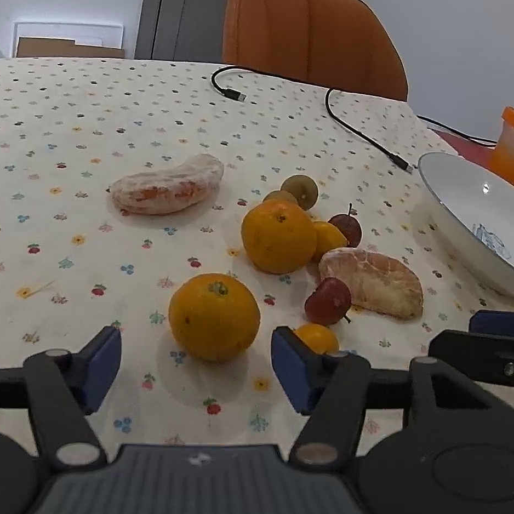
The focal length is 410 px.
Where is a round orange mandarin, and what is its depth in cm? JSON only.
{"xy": [214, 317], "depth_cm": 16.3}
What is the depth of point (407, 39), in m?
1.220
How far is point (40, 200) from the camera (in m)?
0.243
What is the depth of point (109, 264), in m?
0.214
